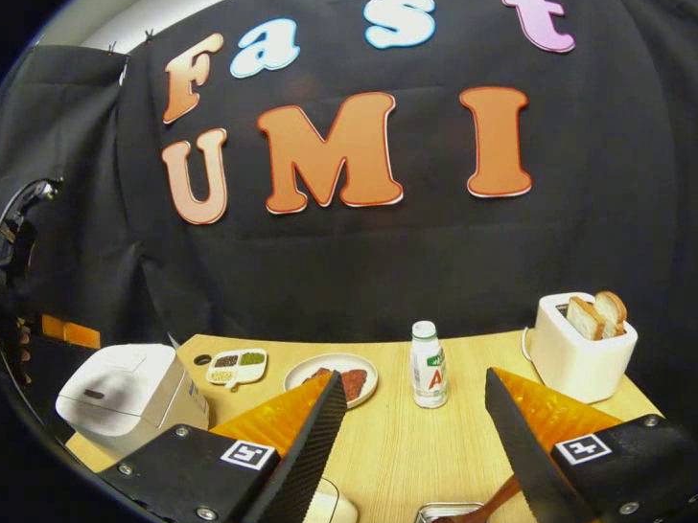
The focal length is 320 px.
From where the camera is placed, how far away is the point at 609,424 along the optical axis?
0.065 m

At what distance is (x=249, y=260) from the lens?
90.5 centimetres

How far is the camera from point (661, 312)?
56.1cm

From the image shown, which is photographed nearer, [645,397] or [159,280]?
[645,397]

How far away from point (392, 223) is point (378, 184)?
0.382 ft

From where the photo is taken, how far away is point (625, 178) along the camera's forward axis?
53.9cm

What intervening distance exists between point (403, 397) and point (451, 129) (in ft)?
2.240

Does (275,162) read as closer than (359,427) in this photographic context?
No

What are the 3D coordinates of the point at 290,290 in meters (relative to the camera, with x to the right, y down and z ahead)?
(-0.175, 0.098, 0.898)

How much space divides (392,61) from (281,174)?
1.460 ft

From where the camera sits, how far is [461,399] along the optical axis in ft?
1.654

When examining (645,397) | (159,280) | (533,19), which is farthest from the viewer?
(159,280)

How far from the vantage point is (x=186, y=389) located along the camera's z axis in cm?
46.0

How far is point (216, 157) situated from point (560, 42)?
1.062 metres

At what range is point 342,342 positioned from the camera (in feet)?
2.992

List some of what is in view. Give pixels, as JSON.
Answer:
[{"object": "pale rounded container", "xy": [329, 520]}, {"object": "cooker", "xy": [124, 396]}, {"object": "wooden spoon", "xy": [471, 515]}]

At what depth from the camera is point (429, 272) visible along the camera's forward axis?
0.772m

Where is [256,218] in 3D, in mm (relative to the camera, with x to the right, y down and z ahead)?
(-269, -132, 856)
